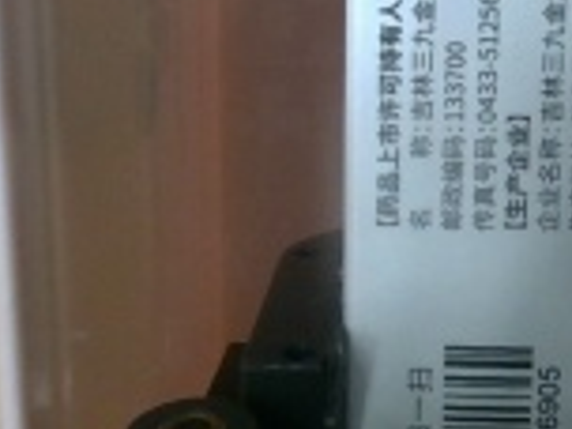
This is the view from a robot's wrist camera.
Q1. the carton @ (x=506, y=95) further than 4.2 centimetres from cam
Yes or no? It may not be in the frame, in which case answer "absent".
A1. yes

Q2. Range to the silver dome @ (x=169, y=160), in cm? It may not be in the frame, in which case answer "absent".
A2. absent

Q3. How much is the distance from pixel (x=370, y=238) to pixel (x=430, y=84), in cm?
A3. approx. 1.6 centimetres

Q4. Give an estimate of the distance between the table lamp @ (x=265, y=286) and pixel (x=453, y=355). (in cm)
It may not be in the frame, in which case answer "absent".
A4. absent

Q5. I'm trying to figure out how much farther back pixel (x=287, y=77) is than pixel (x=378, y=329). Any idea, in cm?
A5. approx. 13.5 centimetres

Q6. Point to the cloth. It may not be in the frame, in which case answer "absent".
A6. absent

